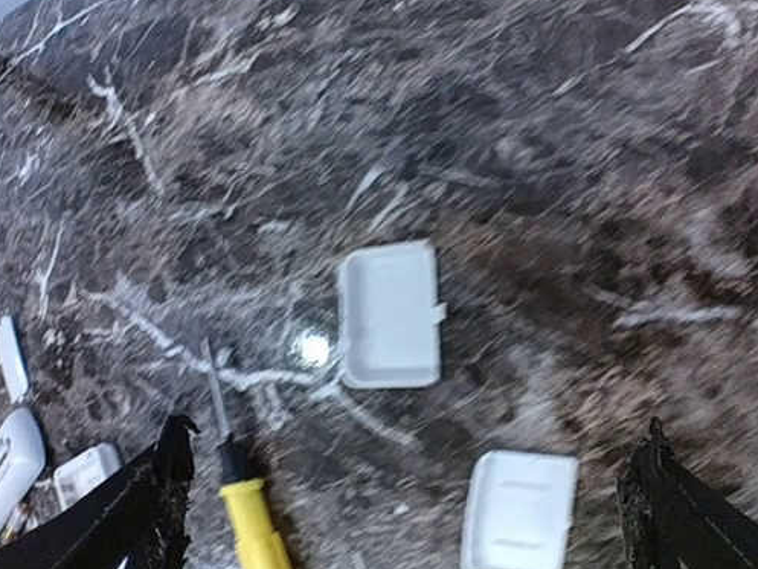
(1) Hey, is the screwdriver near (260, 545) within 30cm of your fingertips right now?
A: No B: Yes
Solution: B
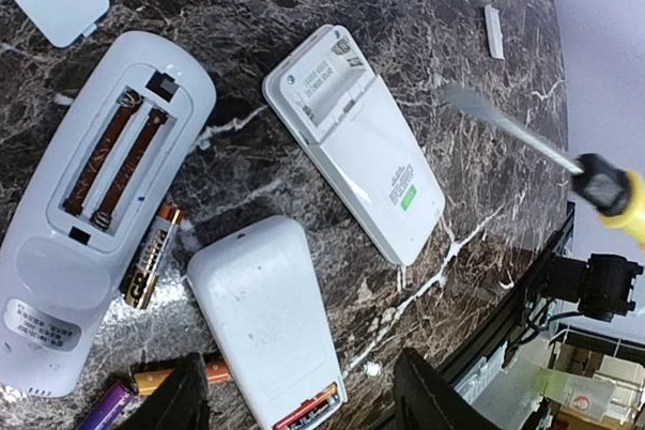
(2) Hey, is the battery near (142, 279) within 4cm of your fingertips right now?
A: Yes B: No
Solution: B
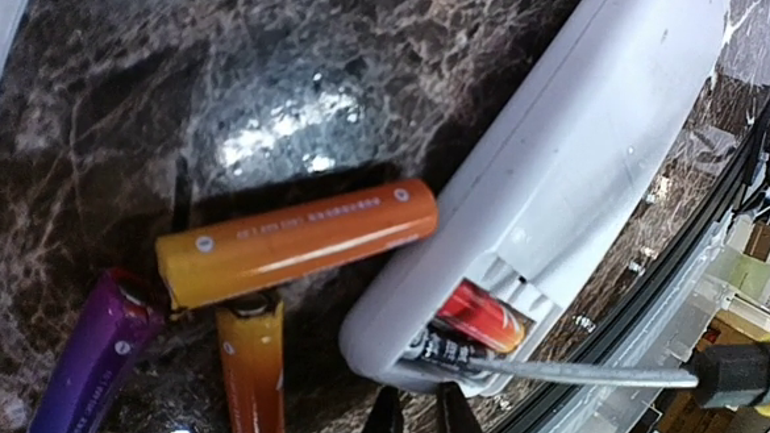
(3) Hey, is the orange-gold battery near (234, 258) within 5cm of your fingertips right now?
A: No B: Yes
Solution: A
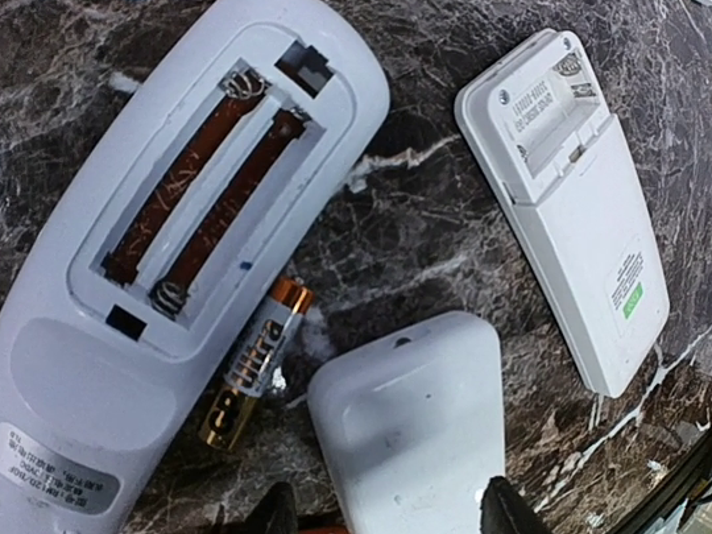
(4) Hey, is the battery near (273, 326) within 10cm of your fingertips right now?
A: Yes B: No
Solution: A
